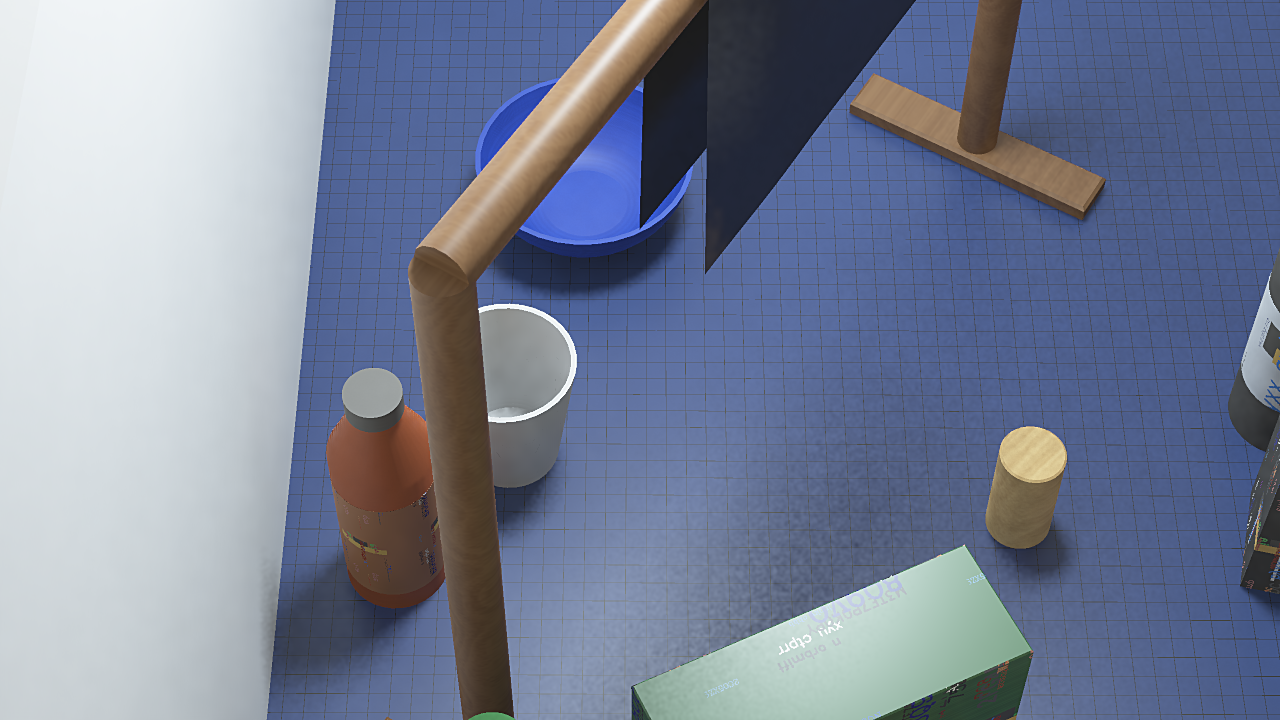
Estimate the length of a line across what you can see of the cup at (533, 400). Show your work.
Actual span ~ 9.7 cm
Opposite edges: (525, 306), (540, 477)
Apparent span = sqrt((540 - 525)**2 + (477 - 306)**2) = 172 px
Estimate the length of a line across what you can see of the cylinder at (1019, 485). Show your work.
Actual span ~ 3.5 cm
Opposite edges: (993, 479), (1057, 495)
Apparent span = sqrt((1057 - 993)**2 + (495 - 479)**2) = 66 px
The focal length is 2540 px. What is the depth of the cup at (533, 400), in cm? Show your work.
Depth = focal length * actual span / apparent span = 2540 * 9.7 / 172 = 143.2 cm
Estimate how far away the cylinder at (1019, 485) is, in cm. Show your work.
Depth = focal length * actual span / apparent span = 2540 * 3.5 / 66 = 134.7 cm
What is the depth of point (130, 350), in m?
0.98
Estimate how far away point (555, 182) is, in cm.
94.5
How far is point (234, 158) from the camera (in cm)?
122.7
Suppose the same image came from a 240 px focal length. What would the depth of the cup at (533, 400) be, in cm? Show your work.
Depth = focal length * actual span / apparent span = 240 * 9.7 / 172 = 13.5 cm
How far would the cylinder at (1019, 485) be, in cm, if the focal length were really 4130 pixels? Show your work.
Depth = focal length * actual span / apparent span = 4130 * 3.5 / 66 = 219.0 cm
